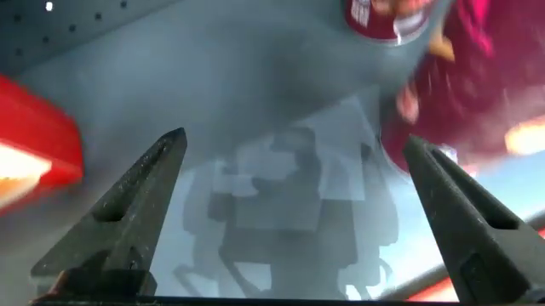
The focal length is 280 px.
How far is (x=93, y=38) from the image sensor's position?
0.771 ft

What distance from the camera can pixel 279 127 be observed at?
0.192 metres

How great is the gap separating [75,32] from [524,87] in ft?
0.979

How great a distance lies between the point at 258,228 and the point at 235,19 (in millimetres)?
169

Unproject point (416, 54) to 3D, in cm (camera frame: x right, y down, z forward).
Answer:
(10.7, -7.5, 20.5)

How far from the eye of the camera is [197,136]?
19.4cm

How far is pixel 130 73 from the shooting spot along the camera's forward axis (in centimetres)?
21.9

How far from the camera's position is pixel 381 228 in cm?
16.3

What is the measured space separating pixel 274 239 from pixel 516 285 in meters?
0.118

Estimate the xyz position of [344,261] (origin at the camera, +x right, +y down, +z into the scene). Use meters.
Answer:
(0.041, 0.060, 0.159)

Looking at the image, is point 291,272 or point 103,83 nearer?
point 291,272

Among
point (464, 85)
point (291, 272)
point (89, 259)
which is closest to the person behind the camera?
point (89, 259)

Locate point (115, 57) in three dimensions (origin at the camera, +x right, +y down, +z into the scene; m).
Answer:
(-0.128, -0.081, 0.226)

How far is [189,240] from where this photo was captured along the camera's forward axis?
0.170 metres

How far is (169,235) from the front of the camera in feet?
0.566

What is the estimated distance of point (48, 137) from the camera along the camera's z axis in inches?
7.10

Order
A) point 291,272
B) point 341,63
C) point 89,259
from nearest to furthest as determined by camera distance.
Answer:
point 89,259, point 291,272, point 341,63

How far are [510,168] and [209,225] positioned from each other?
192 mm

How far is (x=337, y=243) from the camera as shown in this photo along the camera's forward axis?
16.2 centimetres

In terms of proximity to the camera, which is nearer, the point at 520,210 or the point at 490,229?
the point at 490,229

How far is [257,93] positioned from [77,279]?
0.161m

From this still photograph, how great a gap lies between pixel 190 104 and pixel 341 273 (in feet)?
0.498

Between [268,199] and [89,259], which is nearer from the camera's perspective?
[89,259]
